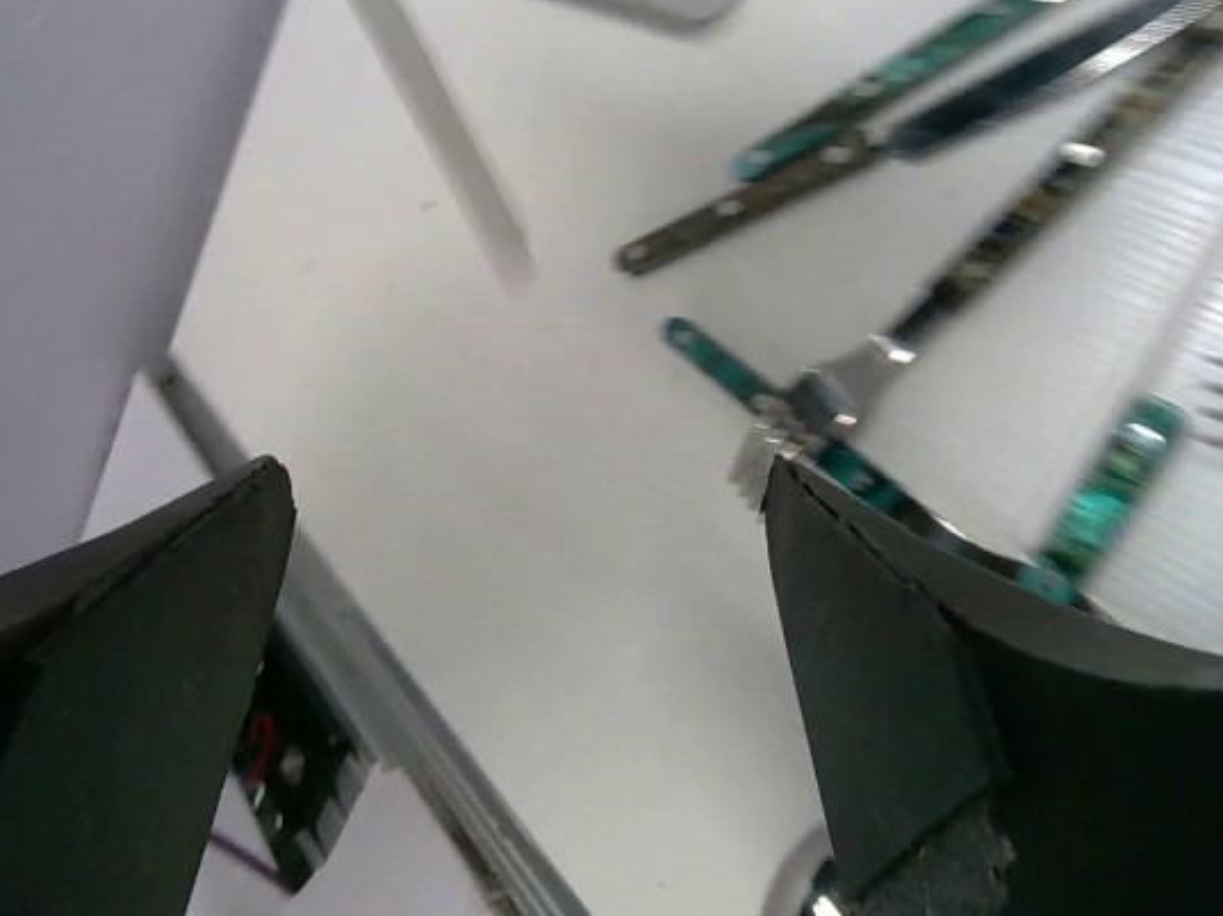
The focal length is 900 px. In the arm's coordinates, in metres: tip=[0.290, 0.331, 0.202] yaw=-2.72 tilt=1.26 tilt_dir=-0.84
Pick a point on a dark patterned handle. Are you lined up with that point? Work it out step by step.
Dark patterned handle: pixel (834, 162)
Where the gripper would land if it went straight down: (952, 544)
Error right in the image ≈ -0.023 m
Error up in the image ≈ 0.133 m
Image right, in the arm's axes = (cos(yaw), sin(yaw)) = (cos(-2.72), sin(-2.72)) = (-0.912, -0.409)
Image up, in the arm's axes = (-sin(yaw), cos(yaw)) = (0.409, -0.912)
Move = error right · image right + error up · image up = -0.023 · (-0.912, -0.409) + 0.133 · (0.409, -0.912) = (0.075, -0.112) m
New position = tip + move = (0.290, 0.331) + (0.075, -0.112) = (0.365, 0.219) m
Length of the move = √(0.075² + (-0.112)²) = 0.135 m
Lined up (within 0.02 m)? 0.135 ≥ 0.02, so no
